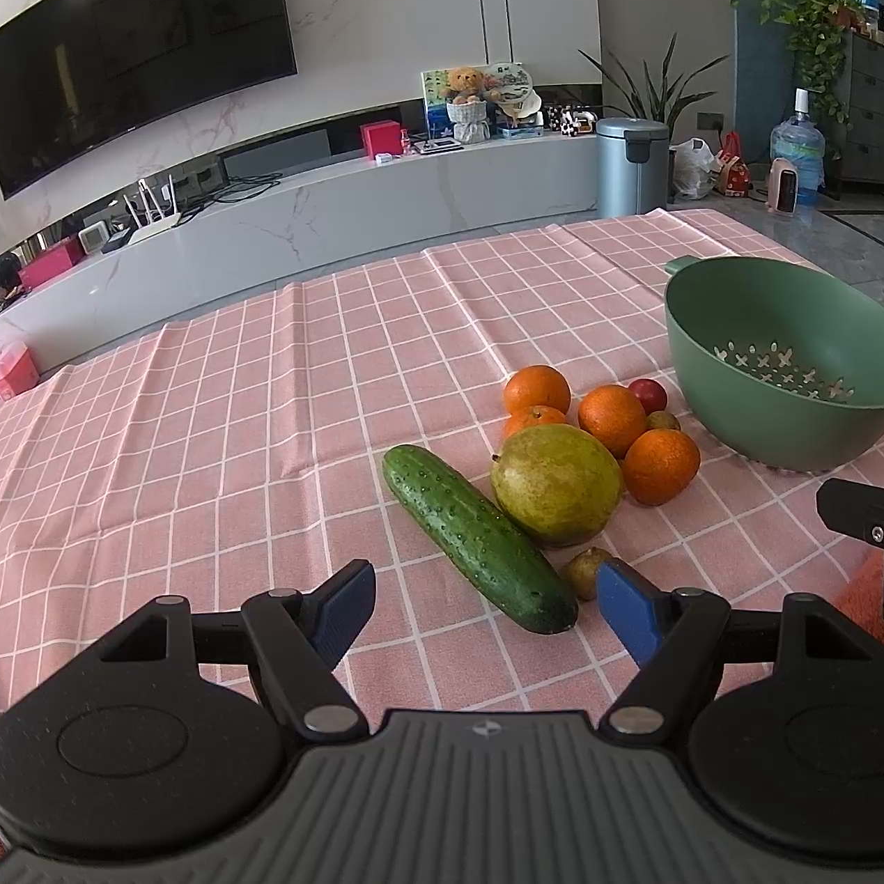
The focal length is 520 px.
Question: Width of the cucumber please.
Answer: roughly 3.6 cm

Question: Report the depth value at the cucumber.
Answer: roughly 25.5 cm

Question: distance the cucumber at pixel (477, 536) and the large yellow-green pear-like fruit at pixel (557, 484)
Answer: roughly 4.7 cm

